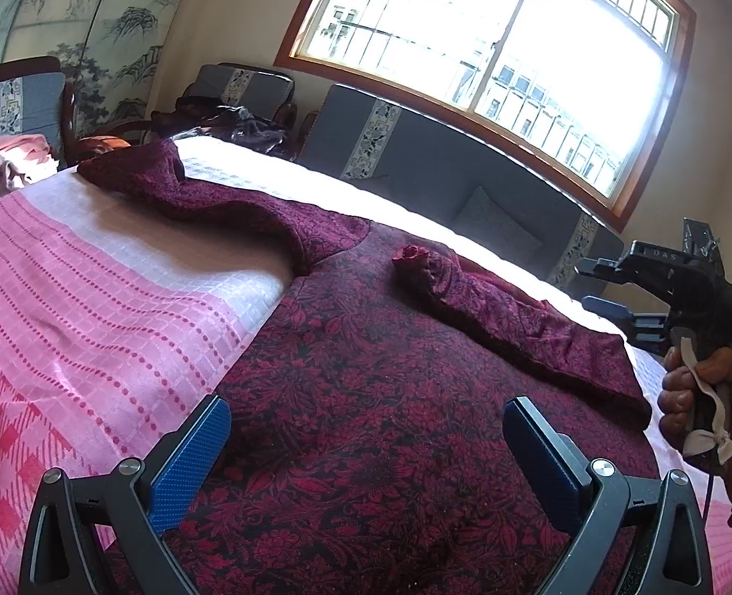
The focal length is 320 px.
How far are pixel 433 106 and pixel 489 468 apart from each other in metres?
1.465

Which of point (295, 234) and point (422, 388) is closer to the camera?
point (422, 388)

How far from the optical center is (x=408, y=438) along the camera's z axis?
0.141 meters

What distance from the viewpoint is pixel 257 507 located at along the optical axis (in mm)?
101

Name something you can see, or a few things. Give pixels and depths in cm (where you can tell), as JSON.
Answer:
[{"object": "dark red floral garment", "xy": [389, 419], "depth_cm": 14.9}, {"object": "window", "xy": [495, 43]}, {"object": "grey sofa", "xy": [469, 174], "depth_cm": 119.7}, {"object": "pink checked bedspread", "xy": [75, 316]}]

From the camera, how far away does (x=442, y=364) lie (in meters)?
0.208

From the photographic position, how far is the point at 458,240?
551 millimetres

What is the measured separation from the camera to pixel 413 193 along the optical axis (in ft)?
4.138

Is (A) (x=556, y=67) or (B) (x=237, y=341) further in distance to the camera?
(A) (x=556, y=67)

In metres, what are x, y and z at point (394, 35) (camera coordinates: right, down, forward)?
(0.151, -1.375, 1.282)

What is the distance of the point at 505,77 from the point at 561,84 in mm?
326

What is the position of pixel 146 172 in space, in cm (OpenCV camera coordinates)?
(-23.8, -13.7, 27.3)

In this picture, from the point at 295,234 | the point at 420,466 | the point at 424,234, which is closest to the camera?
the point at 420,466

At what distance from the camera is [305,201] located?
1.435ft

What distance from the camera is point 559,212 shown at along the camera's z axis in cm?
117.2

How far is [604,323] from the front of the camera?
1.918 feet

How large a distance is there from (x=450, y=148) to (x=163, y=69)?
5.158 ft

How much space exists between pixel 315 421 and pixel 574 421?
235mm
